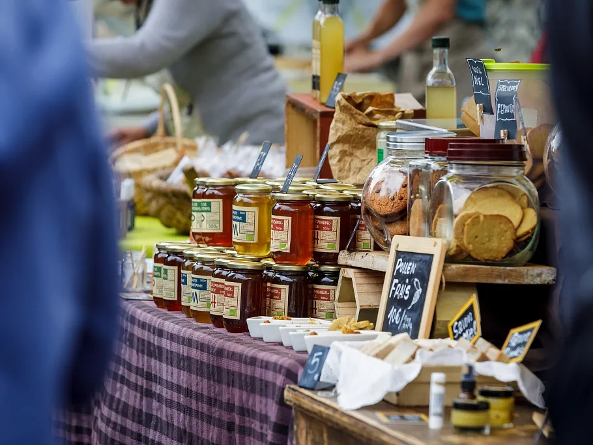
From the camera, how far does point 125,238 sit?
629 centimetres

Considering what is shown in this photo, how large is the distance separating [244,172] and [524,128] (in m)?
2.44

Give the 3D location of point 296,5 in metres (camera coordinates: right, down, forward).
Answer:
(0.00, -1.67, 12.39)

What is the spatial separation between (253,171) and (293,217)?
0.74 meters

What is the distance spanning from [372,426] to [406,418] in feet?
0.36

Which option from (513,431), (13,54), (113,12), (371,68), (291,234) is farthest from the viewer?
(371,68)

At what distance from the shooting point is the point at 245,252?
169 inches

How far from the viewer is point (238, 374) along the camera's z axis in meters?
3.78

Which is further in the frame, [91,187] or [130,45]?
[130,45]

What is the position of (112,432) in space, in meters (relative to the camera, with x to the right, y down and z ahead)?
(-0.52, 0.60, 4.56)

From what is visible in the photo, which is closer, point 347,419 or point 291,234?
point 347,419

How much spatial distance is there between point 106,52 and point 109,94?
4.13 m

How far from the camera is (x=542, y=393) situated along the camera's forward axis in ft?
10.2

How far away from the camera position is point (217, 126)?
27.8 feet

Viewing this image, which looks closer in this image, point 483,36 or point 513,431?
point 513,431

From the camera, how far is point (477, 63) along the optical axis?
12.9ft

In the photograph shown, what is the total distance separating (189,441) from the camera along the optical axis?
4088 millimetres

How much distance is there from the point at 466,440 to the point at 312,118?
9.10ft

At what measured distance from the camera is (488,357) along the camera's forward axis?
3095 mm

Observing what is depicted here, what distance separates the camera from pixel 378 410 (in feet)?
9.93

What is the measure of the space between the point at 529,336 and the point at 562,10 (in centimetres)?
155

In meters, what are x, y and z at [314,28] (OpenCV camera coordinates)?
(0.06, -0.65, 5.38)

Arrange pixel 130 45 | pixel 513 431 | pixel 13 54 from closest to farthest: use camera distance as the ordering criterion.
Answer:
pixel 13 54 → pixel 513 431 → pixel 130 45
